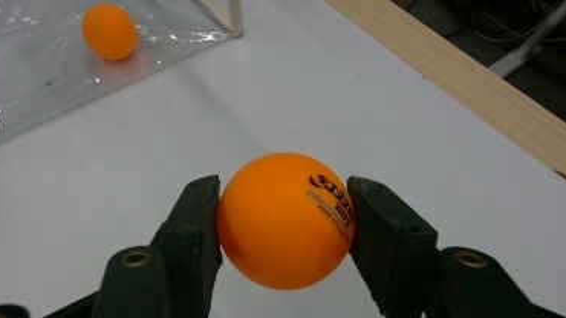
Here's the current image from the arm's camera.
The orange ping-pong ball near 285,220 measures 3.3 centimeters across.
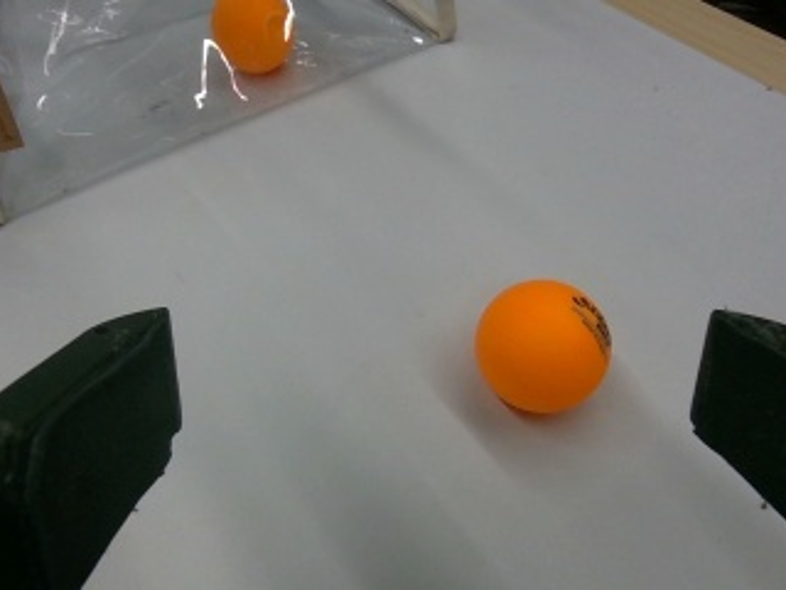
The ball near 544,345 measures 3.8 centimeters across.
